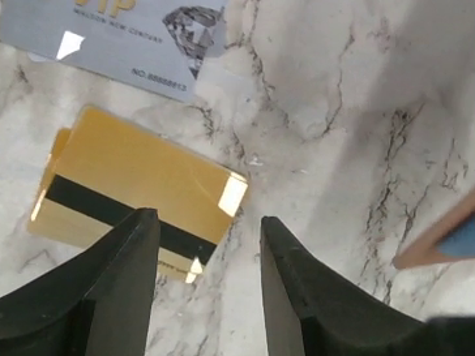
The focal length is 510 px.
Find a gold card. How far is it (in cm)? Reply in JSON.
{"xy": [111, 168], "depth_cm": 23.7}
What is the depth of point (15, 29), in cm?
21.4
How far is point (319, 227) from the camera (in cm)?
26.7
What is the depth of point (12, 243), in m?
0.241
